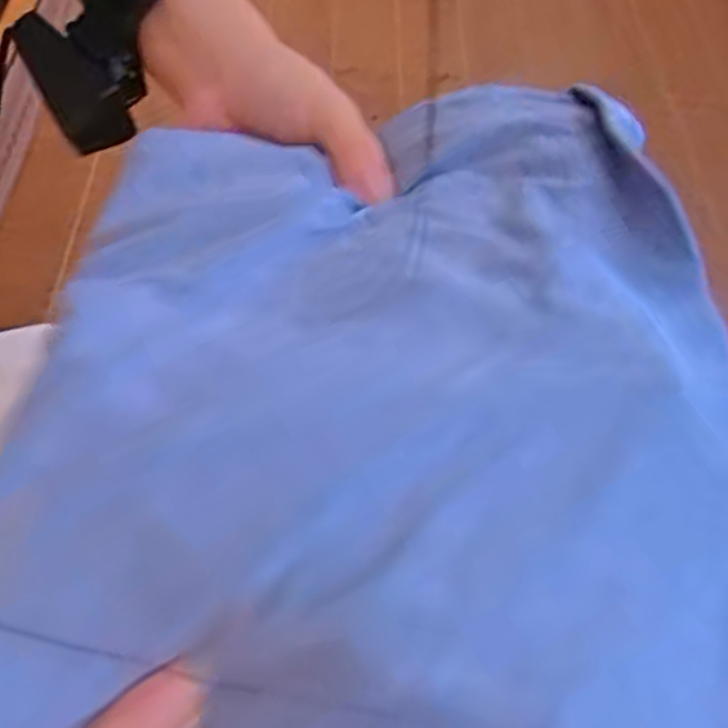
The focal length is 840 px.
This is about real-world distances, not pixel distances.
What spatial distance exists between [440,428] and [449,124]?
129 mm

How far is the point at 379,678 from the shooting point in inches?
7.02

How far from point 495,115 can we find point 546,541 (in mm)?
150

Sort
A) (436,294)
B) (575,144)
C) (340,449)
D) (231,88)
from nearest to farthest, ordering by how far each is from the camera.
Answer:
(340,449) → (436,294) → (575,144) → (231,88)

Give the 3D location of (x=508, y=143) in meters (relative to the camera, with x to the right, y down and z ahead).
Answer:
(0.047, -0.073, 0.273)

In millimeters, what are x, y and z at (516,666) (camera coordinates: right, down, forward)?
(29, 58, 180)

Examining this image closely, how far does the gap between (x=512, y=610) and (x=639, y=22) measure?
0.988 metres

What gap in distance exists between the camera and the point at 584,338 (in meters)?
0.221

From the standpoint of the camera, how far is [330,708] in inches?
7.08

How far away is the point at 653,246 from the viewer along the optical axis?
0.808ft

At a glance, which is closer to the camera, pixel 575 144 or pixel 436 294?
pixel 436 294

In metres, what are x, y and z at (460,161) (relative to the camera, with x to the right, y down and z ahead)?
(0.032, -0.069, 0.277)

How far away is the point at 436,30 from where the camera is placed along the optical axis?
3.095 ft

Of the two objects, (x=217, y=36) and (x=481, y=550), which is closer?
(x=481, y=550)

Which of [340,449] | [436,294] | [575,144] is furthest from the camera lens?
[575,144]

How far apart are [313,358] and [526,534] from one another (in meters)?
0.065

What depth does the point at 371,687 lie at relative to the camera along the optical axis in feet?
0.585

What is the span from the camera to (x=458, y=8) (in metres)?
0.967

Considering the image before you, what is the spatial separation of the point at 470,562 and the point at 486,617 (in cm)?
1.1

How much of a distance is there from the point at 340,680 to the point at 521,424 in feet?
0.226

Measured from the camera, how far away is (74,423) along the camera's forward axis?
20.4cm

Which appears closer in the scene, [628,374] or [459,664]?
[459,664]

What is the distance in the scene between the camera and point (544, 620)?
18.6cm
